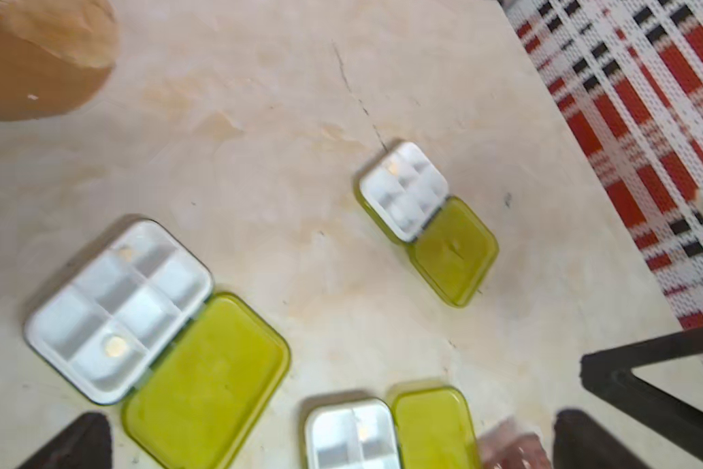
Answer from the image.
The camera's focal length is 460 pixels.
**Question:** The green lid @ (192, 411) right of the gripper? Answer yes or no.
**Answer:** no

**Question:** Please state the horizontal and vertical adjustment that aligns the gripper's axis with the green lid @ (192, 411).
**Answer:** 82 mm to the left / 161 mm down

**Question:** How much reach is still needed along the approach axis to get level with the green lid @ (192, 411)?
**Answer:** about 128 mm

